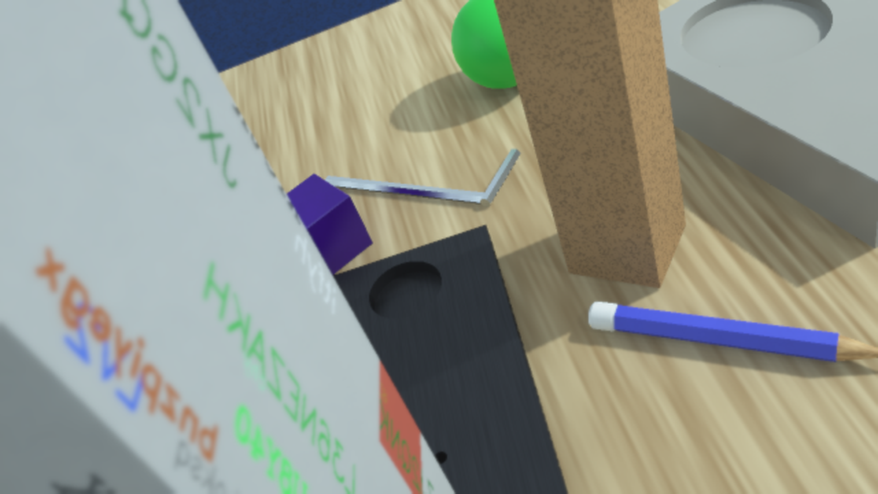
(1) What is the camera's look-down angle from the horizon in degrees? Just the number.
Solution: 41
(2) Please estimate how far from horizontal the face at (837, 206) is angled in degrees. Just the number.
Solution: 90
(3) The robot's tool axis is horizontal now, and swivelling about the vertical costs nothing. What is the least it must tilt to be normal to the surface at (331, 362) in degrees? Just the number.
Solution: 0
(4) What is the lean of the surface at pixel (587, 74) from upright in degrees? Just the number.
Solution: 0
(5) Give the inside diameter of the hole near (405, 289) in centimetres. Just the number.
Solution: 3
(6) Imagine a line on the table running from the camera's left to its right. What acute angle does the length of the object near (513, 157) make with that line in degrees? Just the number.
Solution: 27
